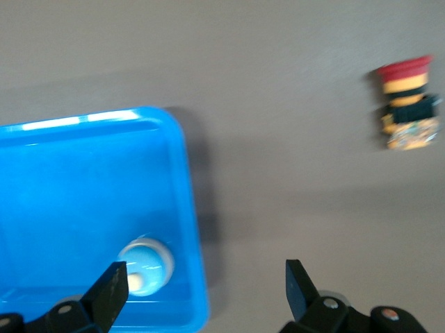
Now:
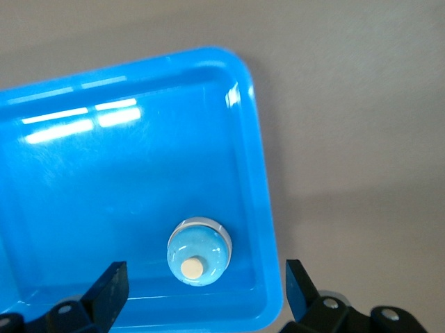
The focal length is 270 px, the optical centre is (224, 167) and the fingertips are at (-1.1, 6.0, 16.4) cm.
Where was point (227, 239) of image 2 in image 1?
[168, 257]
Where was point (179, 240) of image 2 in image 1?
[126, 257]
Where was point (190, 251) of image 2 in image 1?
[133, 268]
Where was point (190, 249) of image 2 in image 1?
[133, 266]
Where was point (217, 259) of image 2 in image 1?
[156, 275]
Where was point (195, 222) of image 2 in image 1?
[140, 242]
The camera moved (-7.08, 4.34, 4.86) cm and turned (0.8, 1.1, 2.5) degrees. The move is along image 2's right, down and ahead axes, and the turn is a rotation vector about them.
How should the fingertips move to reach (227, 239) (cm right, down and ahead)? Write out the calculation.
In image 1: (168, 257)
Lens distortion: small
Corrected for the turn = (168, 257) rotated by (-0.8, -1.1, -2.5) degrees = (166, 264)
Disparity in x = 166 − 227 = -61 px
Pixels from centre = 166 − 224 = -58 px
Depth = (focal length × move right − pixels from centre × move ahead) ÷ disparity = (270 × (-7.08) − (-58) × 4.86) ÷ (-61) = (-1911.6 − (-281.88)) ÷ (-61) = -1629.72 ÷ (-61) = 26.7 cm
Right of the camera = (x − centre x) × depth ÷ focal length = (227 − 224) × 26.7 ÷ 270 = 0.3 cm
Down from the camera = (y − centre y) × depth ÷ focal length = (239 − 167) × 26.7 ÷ 270 = 7.1 cm
Offset = (right, down, depth) − fingertips = (0.3, 7.1, 26.7) − (-1.1, 6.0, 16.4) = (1.4, 1.1, 10.3) cm
Would closing now pinch that exact spot? no
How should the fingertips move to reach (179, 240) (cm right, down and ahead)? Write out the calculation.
In image 1: (126, 257)
Lens distortion: small
Corrected for the turn = (126, 257) rotated by (-0.8, -1.1, -2.5) degrees = (124, 266)
Disparity in x = 124 − 179 = -55 px
Pixels from centre = 124 − 224 = -100 px
Depth = (focal length × move right − pixels from centre × move ahead) ÷ disparity = (270 × (-7.08) − (-100) × 4.86) ÷ (-55) = (-1911.6 − (-486)) ÷ (-55) = -1425.6 ÷ (-55) = 25.9 cm
Right of the camera = (x − centre x) × depth ÷ focal length = (179 − 224) × 25.9 ÷ 270 = -4.3 cm
Down from the camera = (y − centre y) × depth ÷ focal length = (240 − 167) × 25.9 ÷ 270 = 7.0 cm
Offset = (right, down, depth) − fingertips = (-4.3, 7.0, 25.9) − (-1.1, 6.0, 16.4) = (-3.2, 1.0, 9.5) cm
Would closing now pinch that exact spot? no
